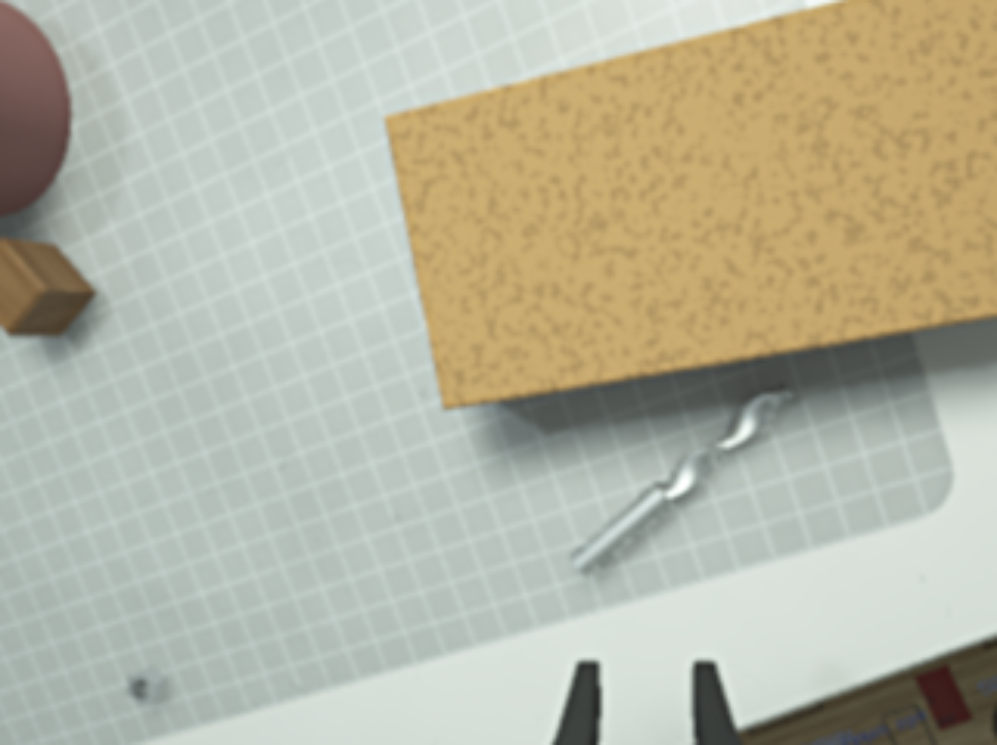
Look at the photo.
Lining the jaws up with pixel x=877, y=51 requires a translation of 4.2 centimetres to the right and 9.7 centimetres up.
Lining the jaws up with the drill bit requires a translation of 0.8 centimetres to the right and 0.1 centimetres up.
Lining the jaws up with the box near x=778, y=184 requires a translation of 2.5 centimetres to the right and 7.3 centimetres up.
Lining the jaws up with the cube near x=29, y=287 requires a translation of 16.1 centimetres to the left and 4.2 centimetres up.
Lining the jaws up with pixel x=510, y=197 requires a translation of 2.9 centimetres to the left and 6.9 centimetres up.
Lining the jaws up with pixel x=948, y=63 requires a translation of 5.5 centimetres to the right and 9.5 centimetres up.
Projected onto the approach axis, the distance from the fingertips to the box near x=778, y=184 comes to 6.1 centimetres.
